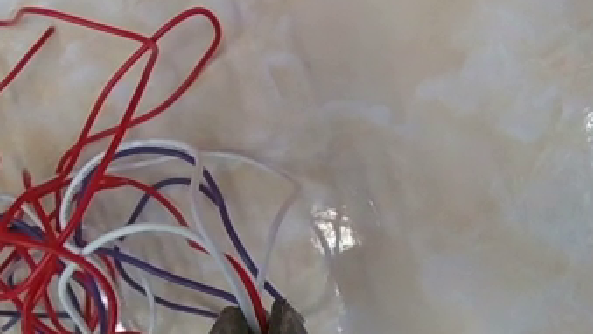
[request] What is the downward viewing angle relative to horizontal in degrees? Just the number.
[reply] 75
